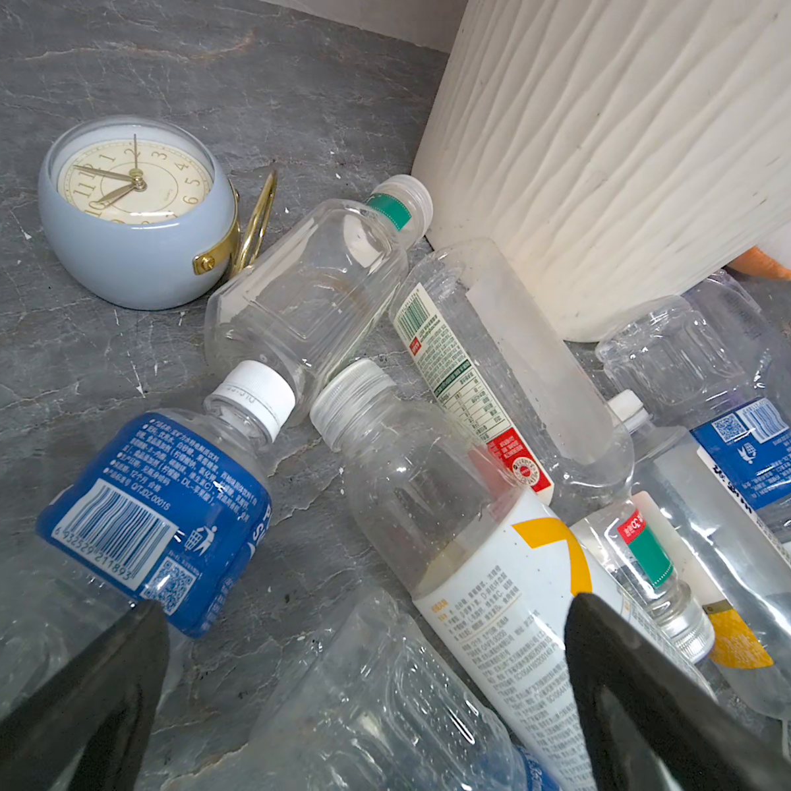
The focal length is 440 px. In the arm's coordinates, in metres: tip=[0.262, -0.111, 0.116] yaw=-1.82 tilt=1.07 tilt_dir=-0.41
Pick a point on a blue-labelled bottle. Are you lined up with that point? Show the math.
Blue-labelled bottle: at (161, 513)
Spot straight below the gripper: (291, 658)
Gap right in the picture ≈ -0.051 m
Gap up in the picture ≈ 0.031 m
Picture right, in the arm's axes = (cos(yaw), sin(yaw)) = (cos(-1.82), sin(-1.82)) = (-0.247, -0.969)
Picture up, in the arm's axes = (-sin(yaw), cos(yaw)) = (0.969, -0.247)
Move = gap right × picture right + gap up × picture up = -0.051 × (-0.247, -0.969) + 0.031 × (0.969, -0.247) = (0.043, 0.042) m
New position = tip + move = (0.262, -0.111) + (0.043, 0.042) = (0.305, -0.069) m
Length of the move = √(0.043² + 0.042²) = 0.060 m
Lined up (within 0.02 m)? 0.060 ≥ 0.02, so no
